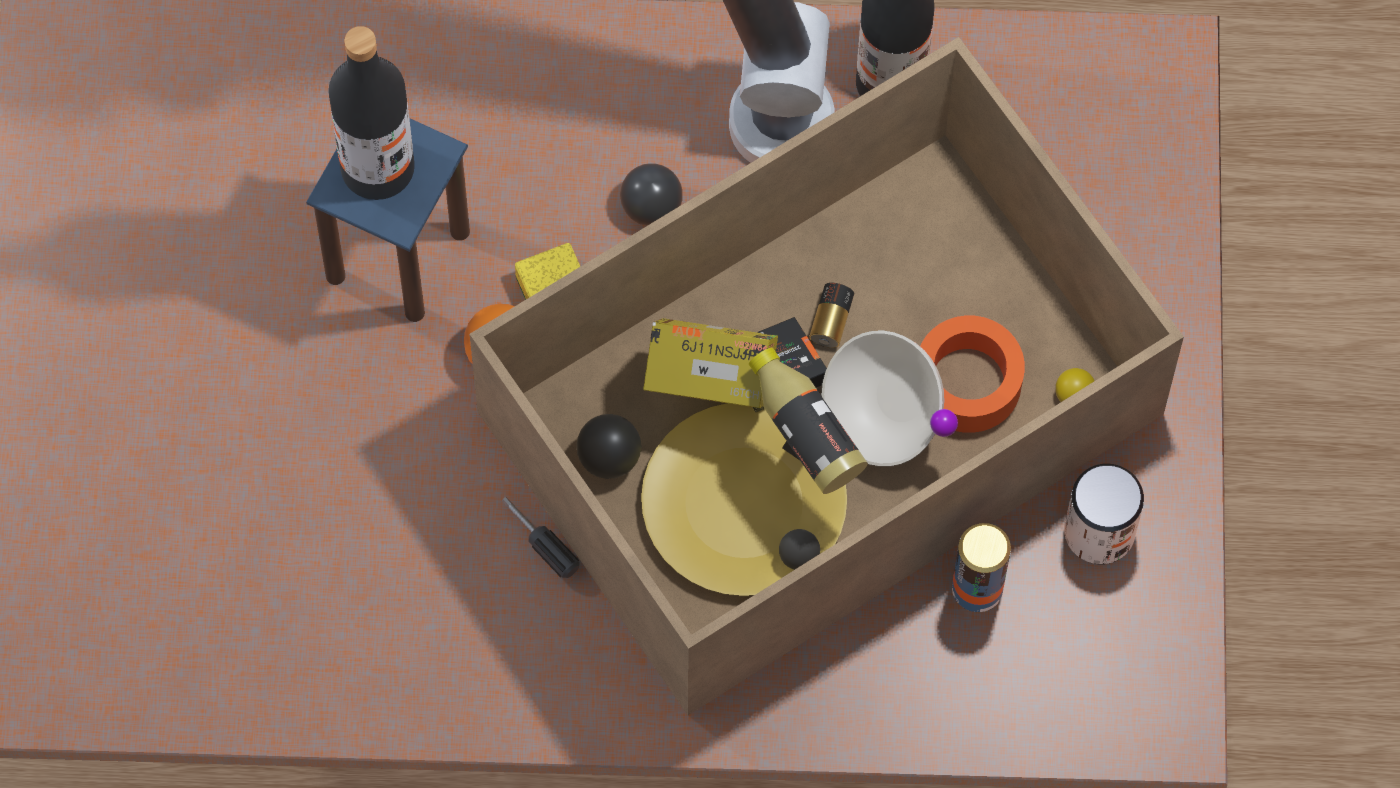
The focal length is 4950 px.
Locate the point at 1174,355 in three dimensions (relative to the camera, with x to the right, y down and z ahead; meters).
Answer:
(0.483, -0.039, 5.036)

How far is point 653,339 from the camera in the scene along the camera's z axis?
5086 millimetres

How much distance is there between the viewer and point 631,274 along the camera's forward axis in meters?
5.099

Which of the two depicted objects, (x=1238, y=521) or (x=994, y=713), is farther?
(x=1238, y=521)

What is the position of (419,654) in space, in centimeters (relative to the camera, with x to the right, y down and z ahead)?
(-28.9, 26.9, 510.4)

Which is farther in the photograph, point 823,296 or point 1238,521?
point 1238,521

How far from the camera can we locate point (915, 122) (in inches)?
205.71

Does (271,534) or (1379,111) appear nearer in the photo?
(271,534)

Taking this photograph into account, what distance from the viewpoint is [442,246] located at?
5268 mm

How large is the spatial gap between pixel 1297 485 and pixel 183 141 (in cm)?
151.4

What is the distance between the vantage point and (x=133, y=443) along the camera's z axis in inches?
204.17

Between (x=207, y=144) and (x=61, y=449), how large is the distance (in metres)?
0.376

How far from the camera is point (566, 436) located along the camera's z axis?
5.188m

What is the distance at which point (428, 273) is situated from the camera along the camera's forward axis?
5257mm

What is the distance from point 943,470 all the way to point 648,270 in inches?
14.79

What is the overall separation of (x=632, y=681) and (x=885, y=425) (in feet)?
1.250

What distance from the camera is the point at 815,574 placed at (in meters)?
4.925
